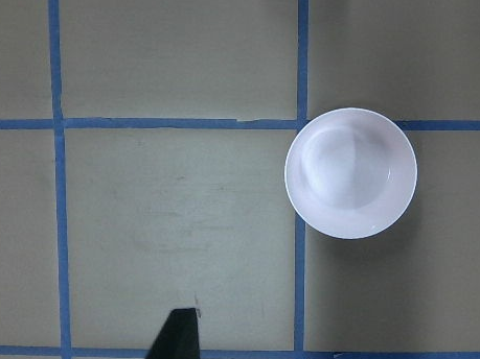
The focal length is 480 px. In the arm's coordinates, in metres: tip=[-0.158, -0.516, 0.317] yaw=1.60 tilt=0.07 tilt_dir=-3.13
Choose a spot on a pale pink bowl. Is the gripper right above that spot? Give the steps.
Pale pink bowl: pixel (350, 172)
Where the gripper would land: (320, 186)
Gap right in the picture ≈ 0.030 m
Gap up in the picture ≈ 0.013 m
Picture right, in the arm's axes = (cos(yaw), sin(yaw)) = (cos(1.60), sin(1.60)) = (-0.029, 1.000)
Picture up, in the arm's axes = (-sin(yaw), cos(yaw)) = (-1.000, -0.029)
Move = gap right × picture right + gap up × picture up = 0.030 × (-0.029, 1.000) + 0.013 × (-1.000, -0.029) = (-0.014, 0.030) m
New position = tip + move = (-0.158, -0.516) + (-0.014, 0.030) = (-0.172, -0.486) m
Length of the move = √((-0.014)² + 0.030²) = 0.033 m
Lined up (within 0.02 m)? 0.033 ≥ 0.02, so no
